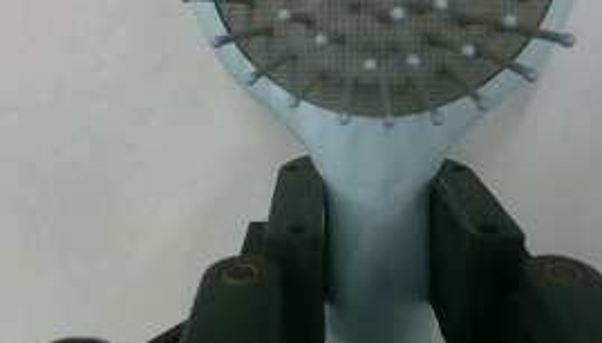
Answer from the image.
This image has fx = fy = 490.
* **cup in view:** No
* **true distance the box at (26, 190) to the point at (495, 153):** Box not visible
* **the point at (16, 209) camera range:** 0.134 m
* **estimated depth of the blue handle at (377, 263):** 0.090 m
